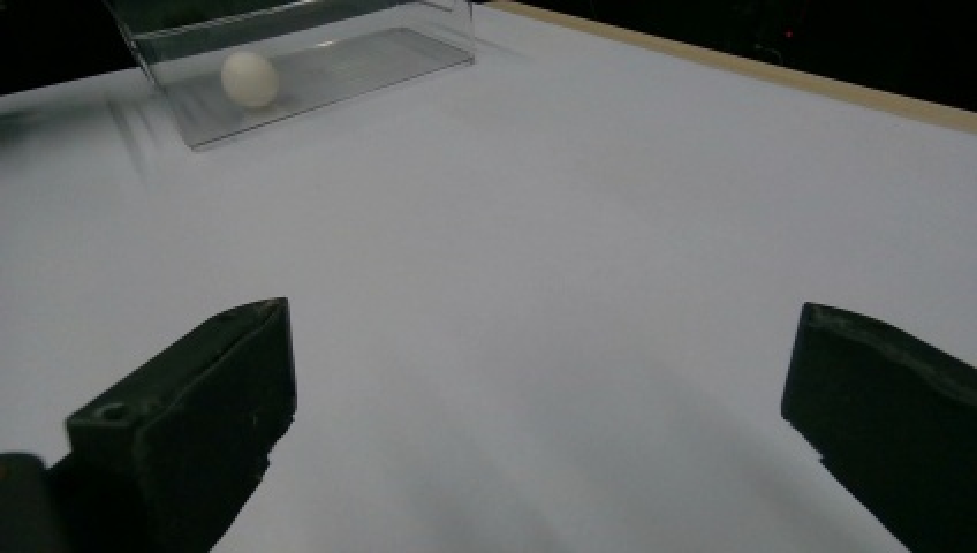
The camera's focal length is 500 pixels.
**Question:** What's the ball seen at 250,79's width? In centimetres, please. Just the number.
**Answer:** 3.8

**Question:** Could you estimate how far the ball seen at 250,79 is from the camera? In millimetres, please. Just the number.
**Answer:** 357

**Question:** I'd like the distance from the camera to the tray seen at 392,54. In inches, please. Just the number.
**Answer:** 17.4

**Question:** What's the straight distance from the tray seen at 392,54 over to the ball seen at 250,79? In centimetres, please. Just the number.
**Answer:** 13.3

